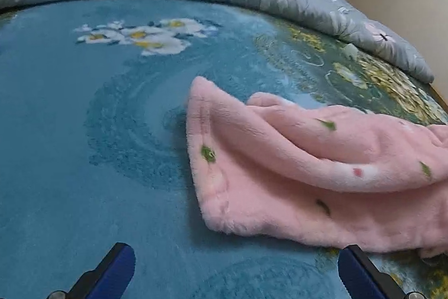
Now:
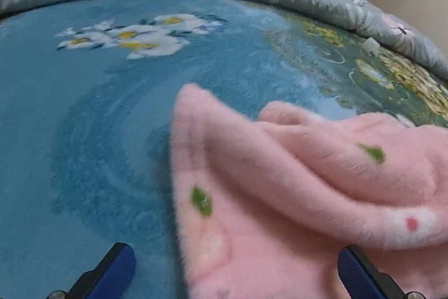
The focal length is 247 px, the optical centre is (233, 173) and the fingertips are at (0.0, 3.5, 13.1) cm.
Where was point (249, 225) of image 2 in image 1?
[240, 170]
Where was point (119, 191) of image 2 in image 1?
[145, 149]
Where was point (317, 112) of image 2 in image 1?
[292, 101]
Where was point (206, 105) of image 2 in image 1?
[212, 90]
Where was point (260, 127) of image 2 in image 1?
[248, 108]
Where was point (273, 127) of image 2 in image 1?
[257, 108]
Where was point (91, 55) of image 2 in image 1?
[108, 50]
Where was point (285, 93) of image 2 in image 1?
[268, 88]
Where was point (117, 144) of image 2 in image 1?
[140, 119]
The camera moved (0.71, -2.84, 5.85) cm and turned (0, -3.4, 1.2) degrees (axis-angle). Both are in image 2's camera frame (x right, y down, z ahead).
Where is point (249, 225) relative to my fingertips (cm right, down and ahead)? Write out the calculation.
Same point in image 1: (240, 170)
Lens distortion: small
Without the rotation = (240, 170) rotated by (0, 3.4, -1.2) degrees = (255, 170)
Parallax in y = 170 − 225 = -55 px
Pixels from centre = 170 − 173 = -3 px
Depth = (focal length × move down − pixels from centre × move ahead) ÷ parallax = (247 × (-2.84) − (-3) × 5.85) ÷ (-55) = (-701.48 − (-17.55)) ÷ (-55) = -683.93 ÷ (-55) = 12.4 cm
Right of the camera = (x − centre x) × depth ÷ focal length = (249 − 233) × 12.4 ÷ 247 = 0.8 cm
Down from the camera = (y − centre y) × depth ÷ focal length = (225 − 173) × 12.4 ÷ 247 = 2.6 cm
From the fingertips = (right, down, depth) − fingertips = (0.8, 2.6, 12.4) − (0.0, 3.5, 13.1) = (0.8, -0.9, -0.7) cm
Between the fingers? yes
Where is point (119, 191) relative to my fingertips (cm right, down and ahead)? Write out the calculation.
Same point in image 1: (145, 149)
Lens distortion: significant, but it mostly cancels in the depth
Without the rotation = (145, 149) rotated by (0, 3.4, -1.2) degrees = (161, 151)
Parallax in x = 161 − 119 = 42 px
Pixels from centre = 161 − 233 = -72 px
Depth = (focal length × move right − pixels from centre × move ahead) ÷ parallax = (247 × 0.71 − (-72) × 5.85) ÷ 42 = (175.37 − (-421.2)) ÷ 42 = 596.57 ÷ 42 = 14.2 cm
Right of the camera ≈ -7.1 cm
Down from the camera ≈ 1.1 cm
From the fingertips = (right, down, depth) − fingertips = (-7.1, 1.1, 14.2) − (0.0, 3.5, 13.1) = (-7.1, -2.4, 1.1) cm
Between the fingers? no
